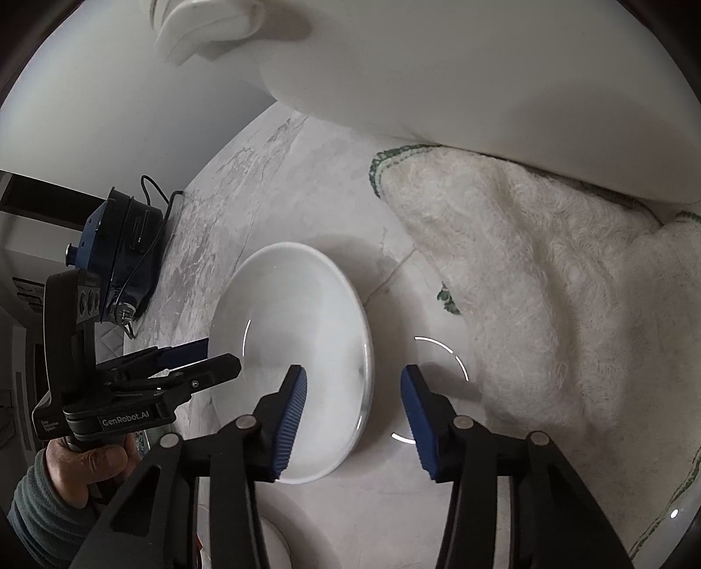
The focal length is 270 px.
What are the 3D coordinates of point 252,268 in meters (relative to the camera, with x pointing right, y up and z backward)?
(-0.070, 0.025, -0.181)

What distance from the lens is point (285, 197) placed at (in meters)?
0.215

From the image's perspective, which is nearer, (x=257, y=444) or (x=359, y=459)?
(x=257, y=444)

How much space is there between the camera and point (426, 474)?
11.7 cm

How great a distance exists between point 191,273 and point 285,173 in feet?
0.633

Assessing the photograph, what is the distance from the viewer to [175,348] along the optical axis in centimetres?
20.5

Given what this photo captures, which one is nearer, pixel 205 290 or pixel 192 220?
pixel 205 290

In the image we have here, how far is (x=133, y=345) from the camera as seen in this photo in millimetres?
515

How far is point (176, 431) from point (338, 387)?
316mm

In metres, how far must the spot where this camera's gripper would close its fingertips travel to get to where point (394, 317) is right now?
0.039

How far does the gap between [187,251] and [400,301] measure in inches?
13.13

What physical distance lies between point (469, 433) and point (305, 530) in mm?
176

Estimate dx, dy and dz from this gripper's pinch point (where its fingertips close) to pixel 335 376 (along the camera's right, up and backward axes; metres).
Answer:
(-0.011, -0.008, -0.029)

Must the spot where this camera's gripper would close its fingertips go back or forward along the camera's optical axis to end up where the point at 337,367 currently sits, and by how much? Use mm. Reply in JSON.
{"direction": "forward", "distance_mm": 29}

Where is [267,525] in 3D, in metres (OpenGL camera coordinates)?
(-0.075, -0.199, -0.170)

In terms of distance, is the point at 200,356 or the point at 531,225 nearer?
the point at 531,225

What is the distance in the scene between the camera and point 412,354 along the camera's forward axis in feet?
0.440

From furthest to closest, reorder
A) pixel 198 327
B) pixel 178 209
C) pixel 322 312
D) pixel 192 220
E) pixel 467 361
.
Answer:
pixel 178 209
pixel 192 220
pixel 198 327
pixel 322 312
pixel 467 361

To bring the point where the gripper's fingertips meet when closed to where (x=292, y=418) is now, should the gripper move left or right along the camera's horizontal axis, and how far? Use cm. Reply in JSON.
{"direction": "left", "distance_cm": 2.3}

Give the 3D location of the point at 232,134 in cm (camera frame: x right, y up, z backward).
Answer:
(-37.9, 54.2, -67.1)

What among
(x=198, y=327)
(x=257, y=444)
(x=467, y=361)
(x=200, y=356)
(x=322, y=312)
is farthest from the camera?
(x=198, y=327)

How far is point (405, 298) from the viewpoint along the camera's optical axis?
14.1 centimetres

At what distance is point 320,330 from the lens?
16.9 cm

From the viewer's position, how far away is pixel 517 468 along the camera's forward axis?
0.060 metres

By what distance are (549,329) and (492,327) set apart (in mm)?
21

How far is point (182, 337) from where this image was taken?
11.81 inches

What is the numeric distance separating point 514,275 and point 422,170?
0.186 feet
